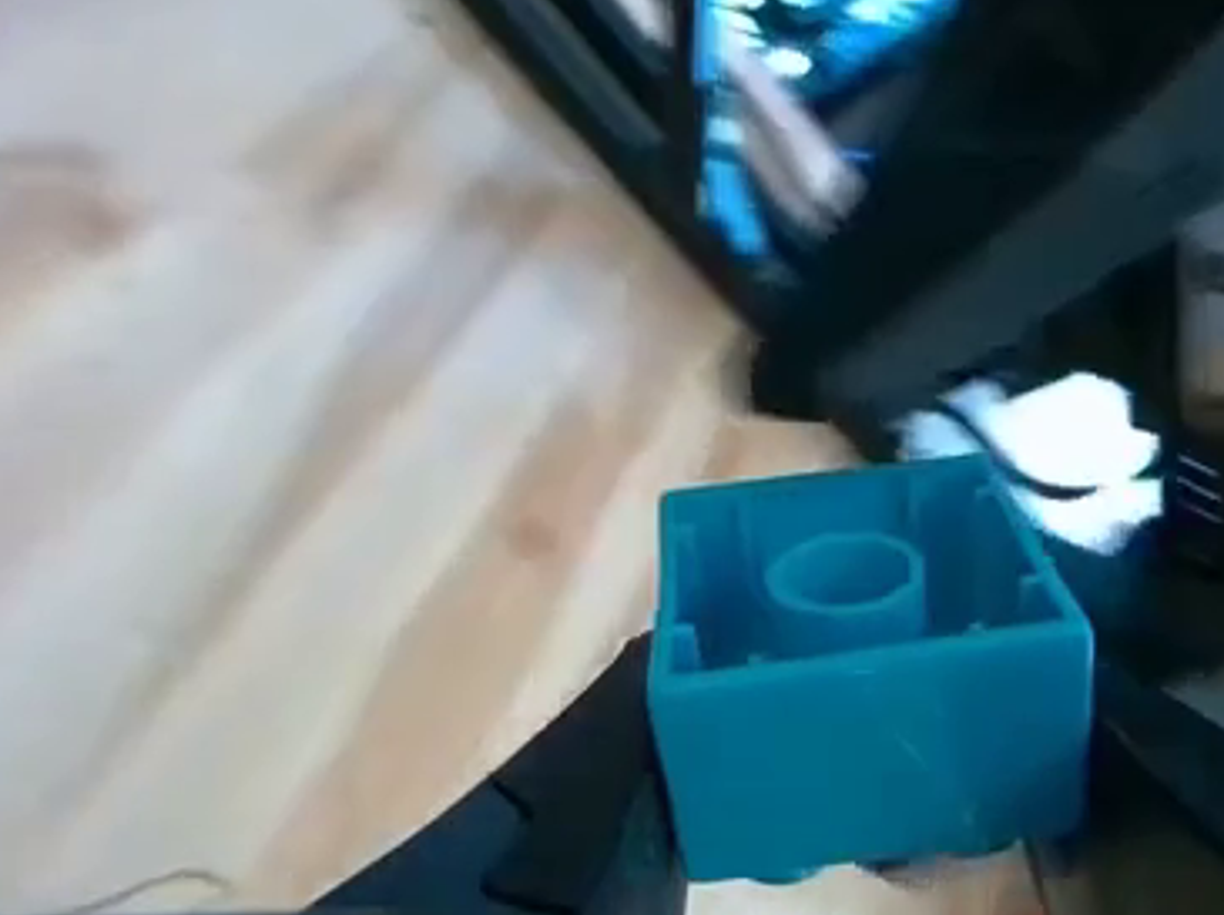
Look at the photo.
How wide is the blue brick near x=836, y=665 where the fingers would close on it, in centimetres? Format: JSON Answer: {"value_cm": 3.2}
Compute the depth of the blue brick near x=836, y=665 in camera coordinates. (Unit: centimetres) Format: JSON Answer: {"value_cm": 8.0}
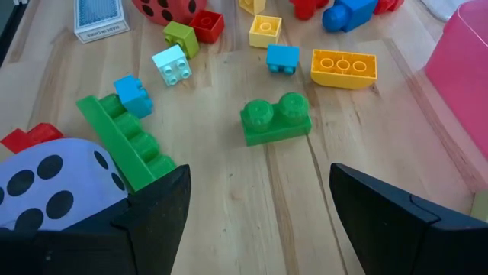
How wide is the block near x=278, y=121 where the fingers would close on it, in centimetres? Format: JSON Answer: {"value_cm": 3.4}
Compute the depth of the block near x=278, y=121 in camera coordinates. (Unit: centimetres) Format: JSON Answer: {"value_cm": 22.6}
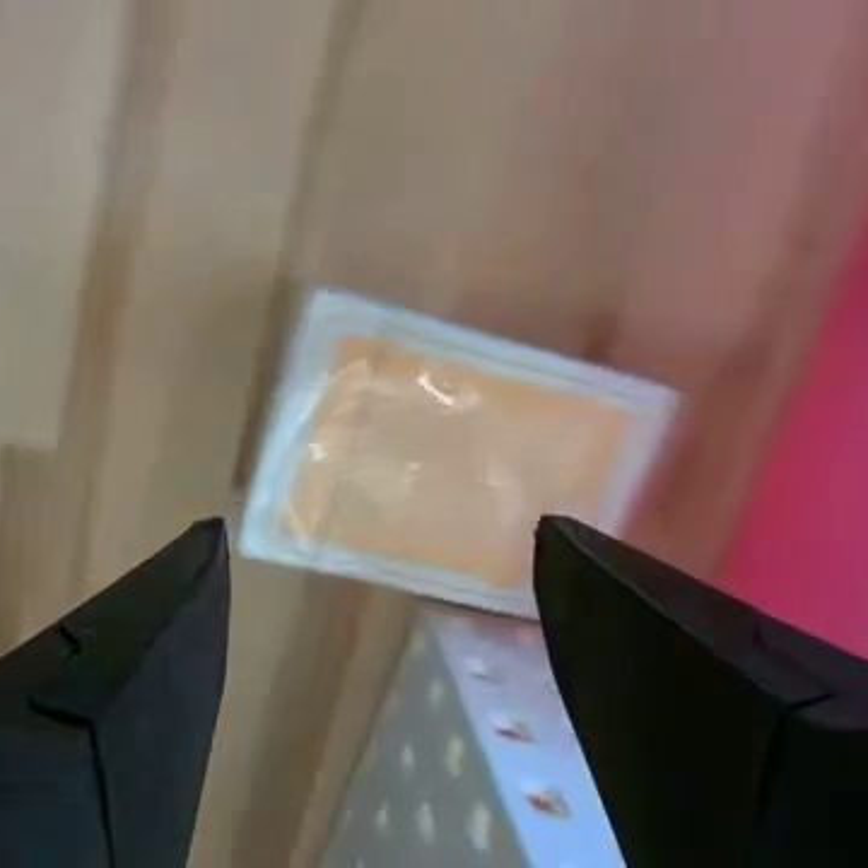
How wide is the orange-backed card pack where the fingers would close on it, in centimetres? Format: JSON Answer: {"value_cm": 6.3}
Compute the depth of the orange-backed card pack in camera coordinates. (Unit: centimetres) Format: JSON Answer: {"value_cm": 18.1}
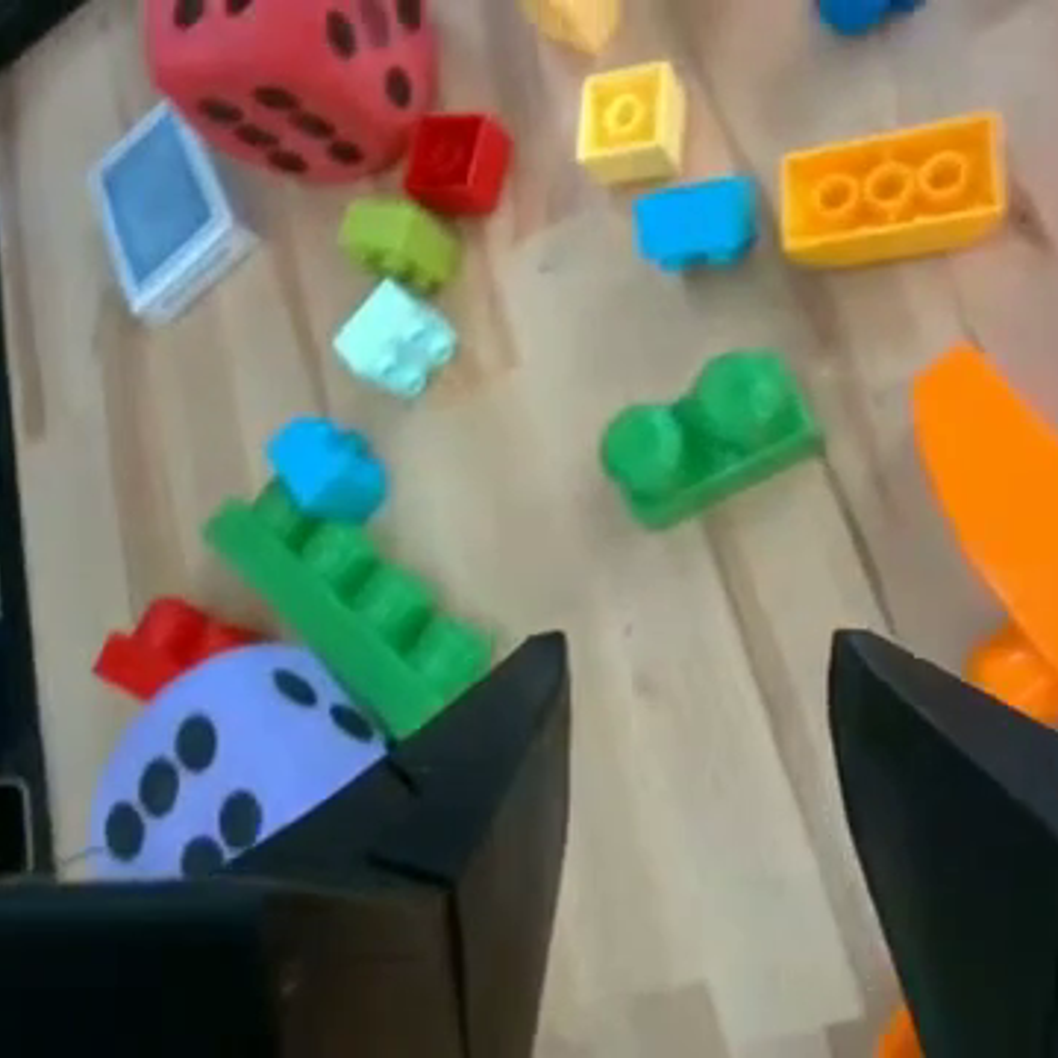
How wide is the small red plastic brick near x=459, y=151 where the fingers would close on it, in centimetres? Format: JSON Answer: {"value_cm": 3.8}
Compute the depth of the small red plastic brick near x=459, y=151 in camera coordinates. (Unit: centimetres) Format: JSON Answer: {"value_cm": 35.7}
